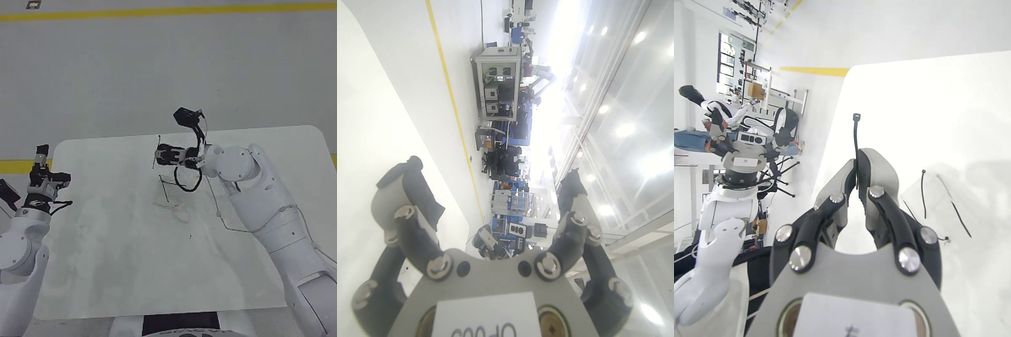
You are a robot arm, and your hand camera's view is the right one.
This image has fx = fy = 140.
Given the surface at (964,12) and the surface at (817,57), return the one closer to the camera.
The surface at (964,12).

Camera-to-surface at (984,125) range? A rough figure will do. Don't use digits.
Eighteen centimetres.

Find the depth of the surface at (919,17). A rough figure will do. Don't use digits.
Eighty-seven centimetres.

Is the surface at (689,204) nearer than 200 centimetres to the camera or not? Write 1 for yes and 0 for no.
0

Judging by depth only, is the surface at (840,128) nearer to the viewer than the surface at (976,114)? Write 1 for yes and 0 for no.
0

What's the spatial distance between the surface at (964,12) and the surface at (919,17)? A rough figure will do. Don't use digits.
Thirty-one centimetres.

